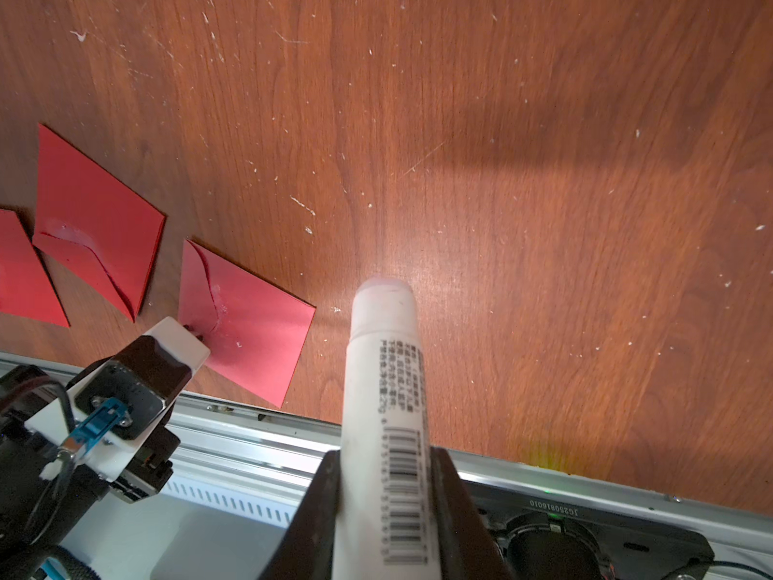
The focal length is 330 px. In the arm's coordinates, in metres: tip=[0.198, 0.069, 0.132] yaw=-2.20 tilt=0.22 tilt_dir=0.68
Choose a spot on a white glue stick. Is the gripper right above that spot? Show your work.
White glue stick: at (384, 520)
Spot straight below the gripper: (433, 291)
Offset right in the image ≈ 0.003 m
Offset up in the image ≈ 0.016 m (measured parallel to the ground, though from here the point appears below the landing spot)
Image right, in the arm's axes = (cos(yaw), sin(yaw)) = (cos(-2.20), sin(-2.20)) = (-0.589, -0.808)
Image up, in the arm's axes = (-sin(yaw), cos(yaw)) = (0.808, -0.589)
Move = offset right × image right + offset up × image up = 0.003 × (-0.589, -0.808) + 0.016 × (0.808, -0.589) = (0.011, -0.012) m
Target = tip + move = (0.198, 0.069) + (0.011, -0.012) = (0.209, 0.057) m
Length of the move = √(0.011² + (-0.012)²) = 0.016 m
Lined up (within 0.02 m)? 0.016 < 0.02, so yes
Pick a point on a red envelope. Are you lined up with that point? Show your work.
Red envelope: at (249, 321)
Spot straight below the gripper: (433, 291)
Offset right in the image ≈ -0.141 m
Offset up in the image ≈ -0.039 m
Image right, in the arm's axes = (cos(yaw), sin(yaw)) = (cos(-2.20), sin(-2.20)) = (-0.589, -0.808)
Image up, in the arm's axes = (-sin(yaw), cos(yaw)) = (0.808, -0.589)
Move = offset right × image right + offset up × image up = -0.141 × (-0.589, -0.808) + (-0.039) × (0.808, -0.589) = (0.052, 0.137) m
Target = tip + move = (0.198, 0.069) + (0.052, 0.137) = (0.250, 0.206) m
Length of the move = √(0.052² + 0.137²) = 0.147 m
Lined up (within 0.02 m)? 0.147 ≥ 0.02, so no
